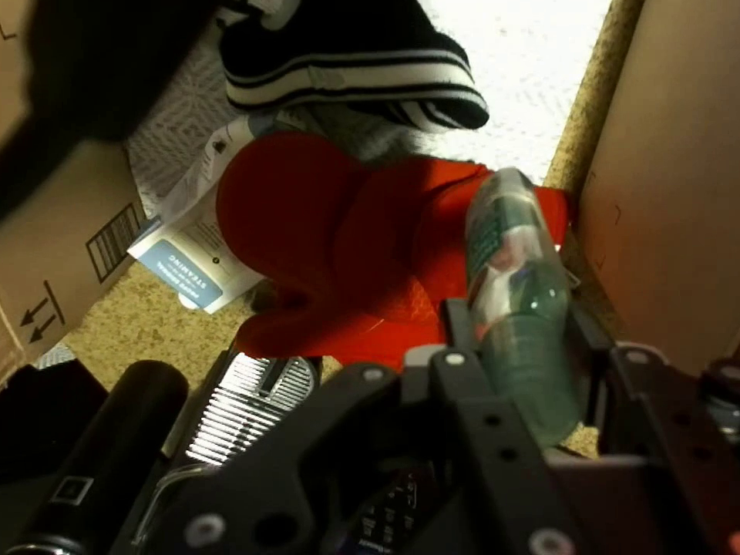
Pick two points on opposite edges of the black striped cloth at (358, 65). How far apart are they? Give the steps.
Real span ≈ 17.8 cm
Edges: (223, 65), (469, 65)
Apparent span = 469 - 223 = 246 px
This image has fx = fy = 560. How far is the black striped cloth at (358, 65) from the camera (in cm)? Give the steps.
Depth = focal length × real span / apparent span = 560 × 17.8 / 246 = 40.5 cm
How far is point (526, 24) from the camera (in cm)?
43.4
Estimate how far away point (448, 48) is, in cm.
41.7
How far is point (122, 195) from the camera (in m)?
0.492
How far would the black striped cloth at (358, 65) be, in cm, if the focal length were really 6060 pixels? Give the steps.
Depth = focal length × real span / apparent span = 6060 × 17.8 / 246 = 438.5 cm
